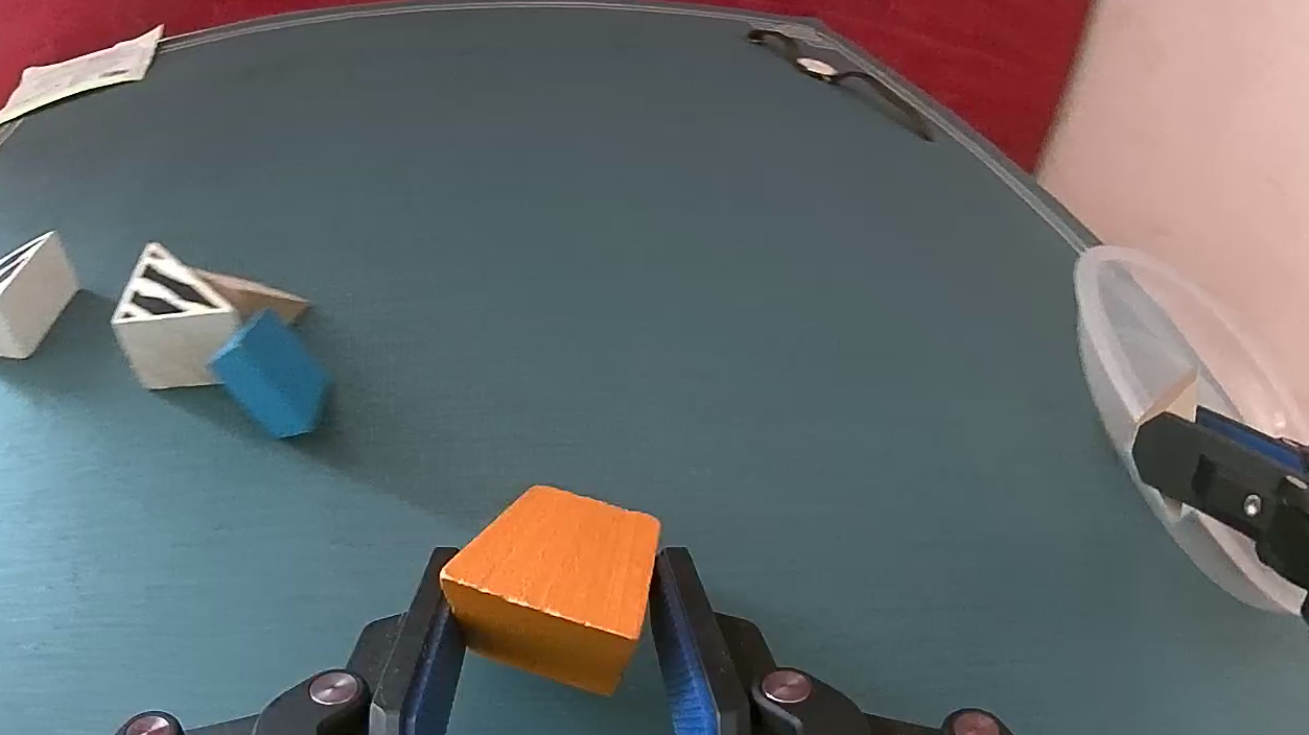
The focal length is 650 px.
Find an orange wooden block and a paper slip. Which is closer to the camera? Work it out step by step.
Orange wooden block: pixel (557, 587), depth: about 9.1 cm
Paper slip: pixel (76, 77), depth: about 35.0 cm
Comparison: 9.1 < 35.0
Closer to the camera: orange wooden block
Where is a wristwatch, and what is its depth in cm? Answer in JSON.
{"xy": [834, 77], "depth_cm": 41.5}
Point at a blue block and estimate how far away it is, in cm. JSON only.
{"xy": [272, 375], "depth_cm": 15.5}
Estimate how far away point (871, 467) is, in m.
0.184
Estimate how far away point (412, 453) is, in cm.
17.3
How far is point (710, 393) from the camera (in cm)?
19.9
